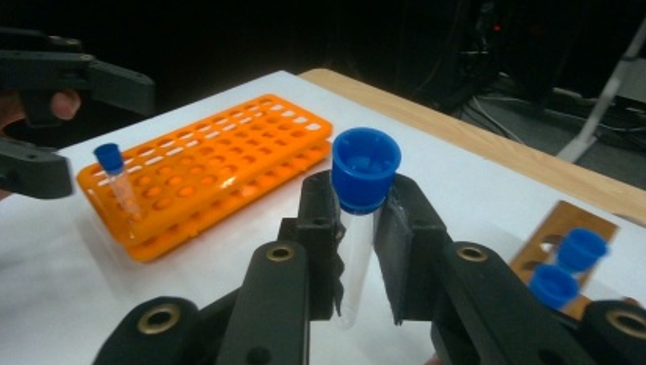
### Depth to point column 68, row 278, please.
0.293 m

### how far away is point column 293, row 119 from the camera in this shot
0.407 m

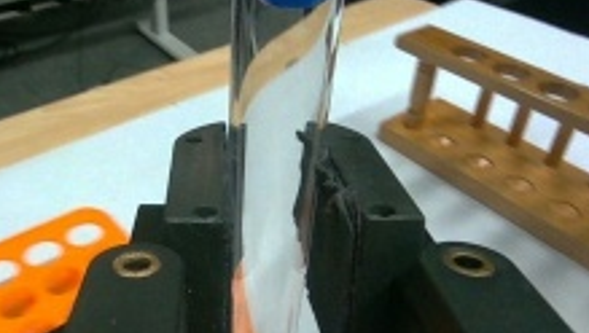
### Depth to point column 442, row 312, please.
0.068 m

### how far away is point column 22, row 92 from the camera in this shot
1.681 m

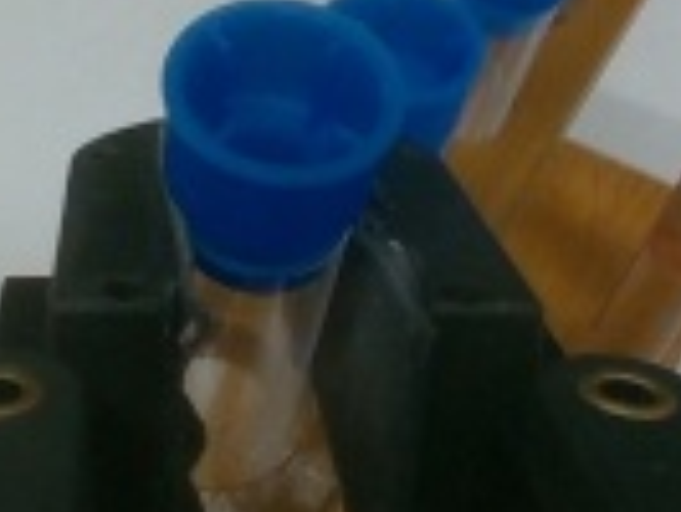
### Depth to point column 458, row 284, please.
0.079 m

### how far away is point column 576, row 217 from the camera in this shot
0.247 m

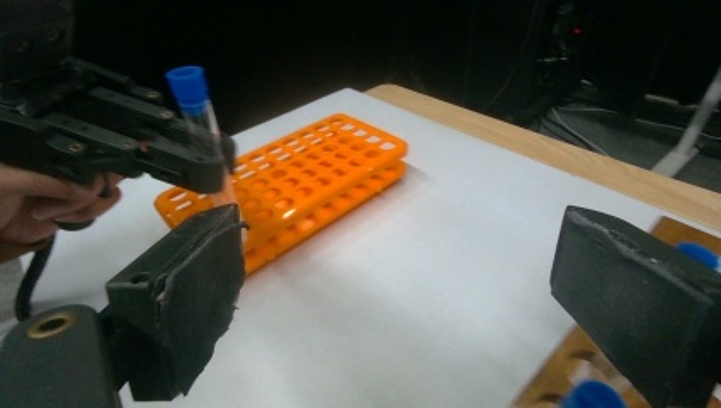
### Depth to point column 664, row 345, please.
0.063 m

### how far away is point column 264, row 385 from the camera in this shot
0.258 m

